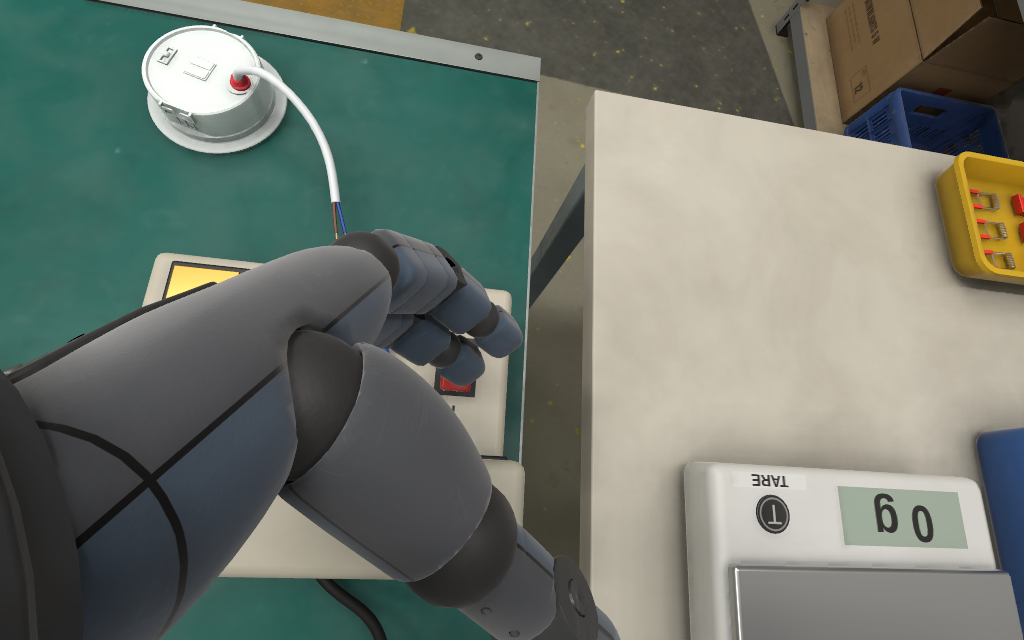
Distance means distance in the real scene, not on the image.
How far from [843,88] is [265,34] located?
157.1 centimetres

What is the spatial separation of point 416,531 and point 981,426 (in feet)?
1.652

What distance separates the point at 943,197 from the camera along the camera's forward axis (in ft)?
1.414

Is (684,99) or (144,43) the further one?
(684,99)

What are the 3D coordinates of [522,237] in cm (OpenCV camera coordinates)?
(0.8, -6.2, 35.5)

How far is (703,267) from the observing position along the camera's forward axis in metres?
0.376

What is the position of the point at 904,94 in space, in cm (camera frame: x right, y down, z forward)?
(98.3, -56.5, 119.2)

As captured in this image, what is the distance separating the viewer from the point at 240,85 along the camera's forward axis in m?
0.310

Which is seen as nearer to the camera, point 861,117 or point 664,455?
point 664,455

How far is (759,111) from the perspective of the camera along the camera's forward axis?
1440 millimetres

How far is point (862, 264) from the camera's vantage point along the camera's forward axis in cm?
40.5

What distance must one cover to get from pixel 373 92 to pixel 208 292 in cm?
34.6

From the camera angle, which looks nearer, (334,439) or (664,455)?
(334,439)

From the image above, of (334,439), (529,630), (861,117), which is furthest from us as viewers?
(861,117)

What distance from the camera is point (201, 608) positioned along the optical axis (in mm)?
261

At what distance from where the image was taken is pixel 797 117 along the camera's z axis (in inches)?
57.55

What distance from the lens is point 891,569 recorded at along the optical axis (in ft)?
0.930

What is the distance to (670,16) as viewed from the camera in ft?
4.849

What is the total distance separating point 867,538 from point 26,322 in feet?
1.718

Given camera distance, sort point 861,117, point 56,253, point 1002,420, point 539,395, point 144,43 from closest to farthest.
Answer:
point 56,253, point 144,43, point 1002,420, point 539,395, point 861,117

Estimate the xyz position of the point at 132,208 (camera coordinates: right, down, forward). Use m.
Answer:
(-0.247, -0.073, 0.310)

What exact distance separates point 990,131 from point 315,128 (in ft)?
5.514

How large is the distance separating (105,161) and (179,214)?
0.199 feet
